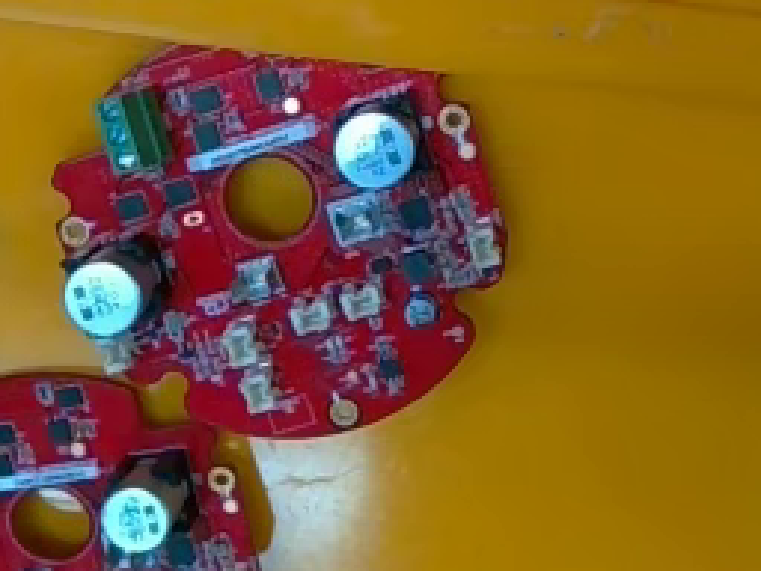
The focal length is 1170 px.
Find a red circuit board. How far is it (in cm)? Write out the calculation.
Pixel: (361, 310)
Opposite edges: (61, 224), (502, 269)
Apparent span = √((502 - 61)² + (269 - 224)²) = 443 px
Actual span ≈ 9.5 cm
Distance = focal length · actual span / apparent span = 1170 · 9.5 / 443 = 25.1 cm
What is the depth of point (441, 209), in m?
0.247
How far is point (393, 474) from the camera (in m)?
0.279
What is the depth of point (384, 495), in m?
0.281
